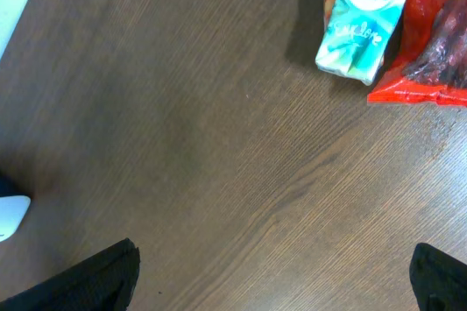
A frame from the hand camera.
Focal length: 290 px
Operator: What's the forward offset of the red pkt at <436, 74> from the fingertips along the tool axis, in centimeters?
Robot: 16 cm forward.
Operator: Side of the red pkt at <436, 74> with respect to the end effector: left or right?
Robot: The red pkt at <436, 74>? right.
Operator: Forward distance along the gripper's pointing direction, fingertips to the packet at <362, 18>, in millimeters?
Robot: Around 186 mm forward.
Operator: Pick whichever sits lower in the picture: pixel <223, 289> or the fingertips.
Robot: Pixel <223, 289> is lower in the picture.
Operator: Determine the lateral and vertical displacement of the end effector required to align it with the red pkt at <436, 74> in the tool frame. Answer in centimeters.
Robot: Go 13 cm right and 4 cm up.
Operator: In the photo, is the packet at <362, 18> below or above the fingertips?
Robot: The packet at <362, 18> appears above the fingertips in the photo.
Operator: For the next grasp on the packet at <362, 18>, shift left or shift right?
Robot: Right, I think.
